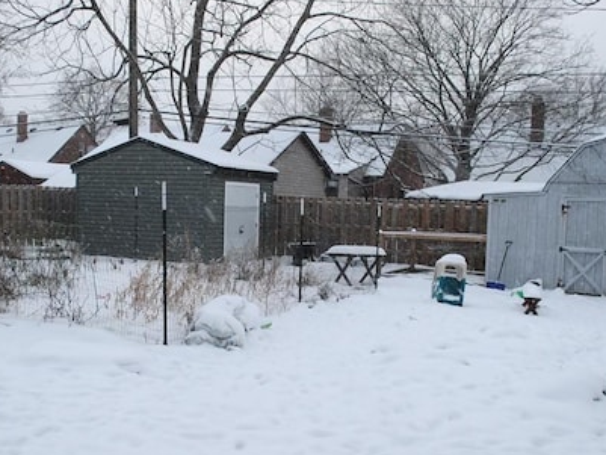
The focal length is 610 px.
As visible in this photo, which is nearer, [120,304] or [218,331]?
[218,331]

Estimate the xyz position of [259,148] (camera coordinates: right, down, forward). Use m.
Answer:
(-1.93, -3.42, 26.88)

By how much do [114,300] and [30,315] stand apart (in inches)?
56.1

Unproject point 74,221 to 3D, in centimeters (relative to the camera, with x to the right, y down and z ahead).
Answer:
(-716, -19, 1892)

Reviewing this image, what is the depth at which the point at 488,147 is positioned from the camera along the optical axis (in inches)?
1095

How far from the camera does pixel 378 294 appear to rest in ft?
37.7

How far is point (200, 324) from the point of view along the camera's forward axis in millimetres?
6986

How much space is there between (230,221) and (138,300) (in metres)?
7.79

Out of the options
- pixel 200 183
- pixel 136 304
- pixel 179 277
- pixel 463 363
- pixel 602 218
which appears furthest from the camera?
pixel 200 183

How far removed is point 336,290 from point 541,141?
20.3 m

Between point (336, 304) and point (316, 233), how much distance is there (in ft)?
26.8

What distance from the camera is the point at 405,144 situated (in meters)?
30.8

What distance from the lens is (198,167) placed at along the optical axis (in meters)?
15.5

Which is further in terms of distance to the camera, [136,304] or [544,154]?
[544,154]

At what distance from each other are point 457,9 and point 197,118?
1253cm

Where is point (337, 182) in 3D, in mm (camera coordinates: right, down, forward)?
(1779, -2334, 32091)

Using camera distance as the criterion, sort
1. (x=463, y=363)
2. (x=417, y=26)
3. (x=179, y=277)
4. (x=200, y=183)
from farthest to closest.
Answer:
(x=417, y=26) > (x=200, y=183) > (x=179, y=277) > (x=463, y=363)

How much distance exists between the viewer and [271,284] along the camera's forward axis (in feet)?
34.4

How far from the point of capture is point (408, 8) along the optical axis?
28.0 metres

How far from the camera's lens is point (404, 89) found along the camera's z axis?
2786 centimetres

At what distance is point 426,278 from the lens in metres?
14.8

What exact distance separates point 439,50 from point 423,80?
1.40m

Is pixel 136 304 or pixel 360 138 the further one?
pixel 360 138
